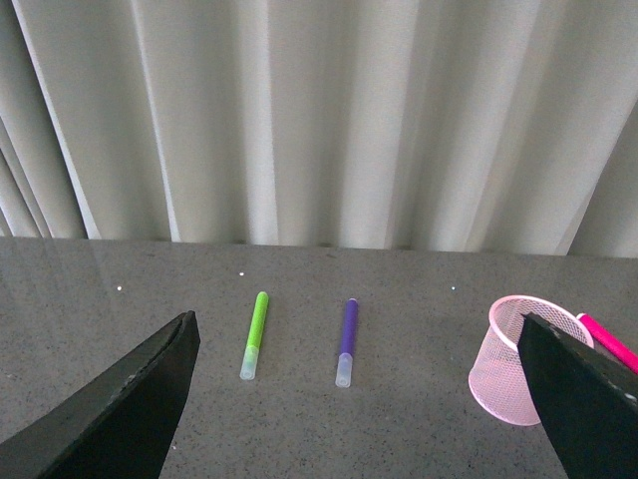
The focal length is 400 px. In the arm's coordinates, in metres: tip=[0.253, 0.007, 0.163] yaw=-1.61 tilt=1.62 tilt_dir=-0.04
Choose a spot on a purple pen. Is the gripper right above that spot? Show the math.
Purple pen: at (344, 369)
Going straight down, the gripper lands: below the picture
Error right in the picture: about 0.027 m
Error up in the picture: about 0.245 m
Picture right, in the arm's axes = (cos(yaw), sin(yaw)) = (cos(-1.61), sin(-1.61)) = (-0.039, -0.999)
Picture up, in the arm's axes = (-sin(yaw), cos(yaw)) = (0.999, -0.039)
Move = error right * picture right + error up * picture up = 0.027 * (-0.039, -0.999) + 0.245 * (0.999, -0.039) = (0.244, -0.037) m
Target = tip + move = (0.253, 0.007) + (0.244, -0.037) = (0.497, -0.030) m
Distance to move = sqrt(0.244^2 + (-0.037)^2) = 0.247 m
Lined up (within 0.02 m)? 0.247 >= 0.02, so no
